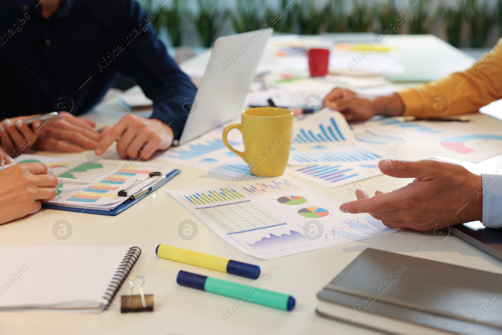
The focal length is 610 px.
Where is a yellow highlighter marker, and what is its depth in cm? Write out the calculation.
Position in the image: (207, 261)
Opposite edges: (155, 250), (258, 273)
Size in pixels = √((258 - 155)² + (273 - 250)²) = 106 px
True size ≈ 11.2 cm
Depth = focal length · true size / size in pixels = 610 · 11.2 / 106 = 64.5 cm
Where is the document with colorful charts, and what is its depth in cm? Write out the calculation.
Position in the image: (276, 216)
Opposite edges: (169, 191), (392, 232)
Size in pixels = √((392 - 169)² + (232 - 191)²) = 227 px
True size ≈ 27.4 cm
Depth = focal length · true size / size in pixels = 610 · 27.4 / 227 = 73.6 cm
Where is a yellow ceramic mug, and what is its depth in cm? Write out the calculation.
Position in the image: (264, 139)
Opposite edges: (264, 107), (265, 176)
Size in pixels = √((265 - 264)² + (176 - 107)²) = 69 px
True size ≈ 9.6 cm
Depth = focal length · true size / size in pixels = 610 · 9.6 / 69 = 84.9 cm
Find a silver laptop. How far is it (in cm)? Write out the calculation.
Position in the image: (225, 81)
Opposite edges: (181, 143), (256, 30)
Size in pixels = √((256 - 181)² + (143 - 30)²) = 136 px
True size ≈ 23.2 cm
Depth = focal length · true size / size in pixels = 610 · 23.2 / 136 = 104.1 cm
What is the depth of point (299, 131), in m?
1.055
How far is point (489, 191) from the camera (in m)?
0.698
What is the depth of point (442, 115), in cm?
115.1
